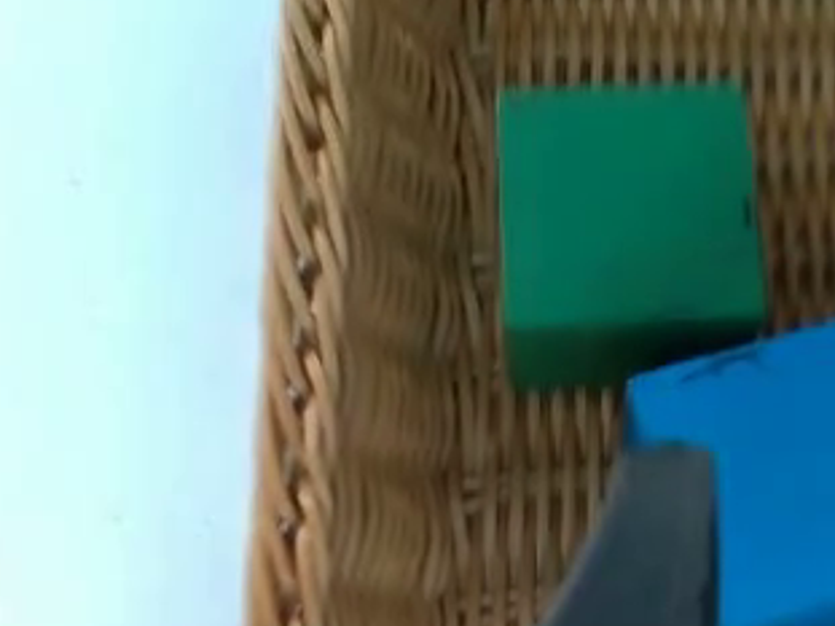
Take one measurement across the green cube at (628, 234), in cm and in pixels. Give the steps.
Physical size ≈ 5.0 cm
Opposite edges: (501, 241), (759, 227)
Apparent size = √((759 - 501)² + (241 - 227)²) = 258 px
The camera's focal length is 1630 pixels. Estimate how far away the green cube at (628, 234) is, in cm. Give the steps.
Depth = focal length · physical size / apparent size = 1630 · 5.0 / 258 = 31.6 cm
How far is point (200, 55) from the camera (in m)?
0.39
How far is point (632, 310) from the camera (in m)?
0.31
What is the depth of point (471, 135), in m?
0.37
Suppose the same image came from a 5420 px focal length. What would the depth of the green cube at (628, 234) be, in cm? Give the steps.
Depth = focal length · physical size / apparent size = 5420 · 5.0 / 258 = 105.0 cm
